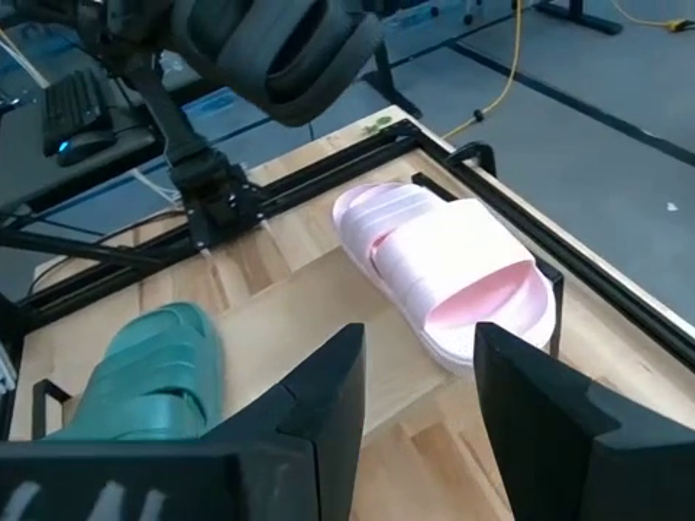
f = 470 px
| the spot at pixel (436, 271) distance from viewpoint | 0.32 m |
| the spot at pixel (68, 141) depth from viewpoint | 1.13 m |
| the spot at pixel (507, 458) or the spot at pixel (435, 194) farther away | the spot at pixel (435, 194) |
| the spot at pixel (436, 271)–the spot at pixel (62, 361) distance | 0.63 m |
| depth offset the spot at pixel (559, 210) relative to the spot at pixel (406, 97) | -1.10 m |
